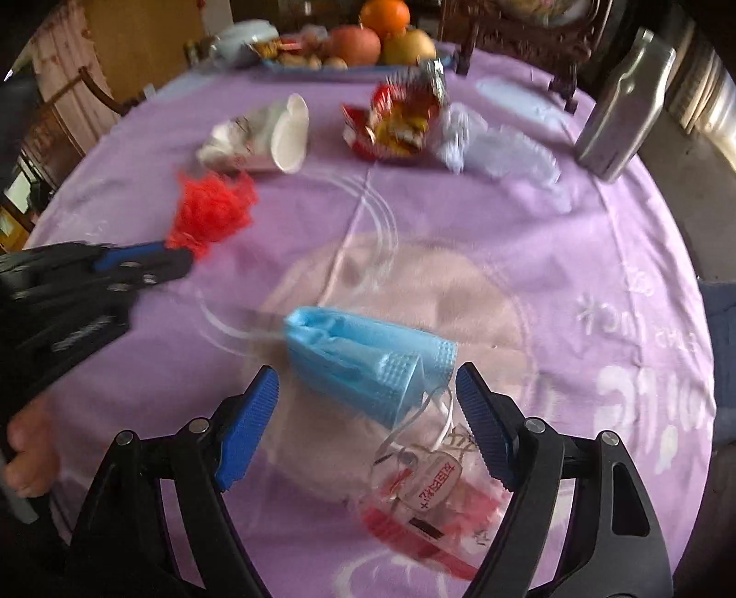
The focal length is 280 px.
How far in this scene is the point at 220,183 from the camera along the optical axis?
0.434ft

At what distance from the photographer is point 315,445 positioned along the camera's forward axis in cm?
12.2

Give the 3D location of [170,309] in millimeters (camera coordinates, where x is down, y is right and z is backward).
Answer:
(10, -129, -151)

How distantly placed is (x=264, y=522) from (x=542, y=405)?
161 mm

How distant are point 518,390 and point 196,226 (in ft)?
0.651

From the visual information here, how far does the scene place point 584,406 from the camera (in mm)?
126

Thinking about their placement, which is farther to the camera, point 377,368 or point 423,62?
point 423,62

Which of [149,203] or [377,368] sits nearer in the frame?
[377,368]

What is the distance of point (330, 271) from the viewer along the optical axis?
165 millimetres

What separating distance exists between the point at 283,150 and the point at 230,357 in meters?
0.143

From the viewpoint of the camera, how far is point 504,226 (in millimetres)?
184

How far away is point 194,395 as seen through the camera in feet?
0.422

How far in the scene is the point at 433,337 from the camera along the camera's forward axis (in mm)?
115

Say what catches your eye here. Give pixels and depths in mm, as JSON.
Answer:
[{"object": "folded blue face mask", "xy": [368, 359], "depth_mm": 105}]

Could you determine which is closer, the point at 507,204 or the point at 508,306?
the point at 508,306

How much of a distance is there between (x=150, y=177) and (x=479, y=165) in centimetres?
32.1

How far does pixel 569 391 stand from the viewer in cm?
13.1

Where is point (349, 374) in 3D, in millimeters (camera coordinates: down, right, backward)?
(31, -8, -107)
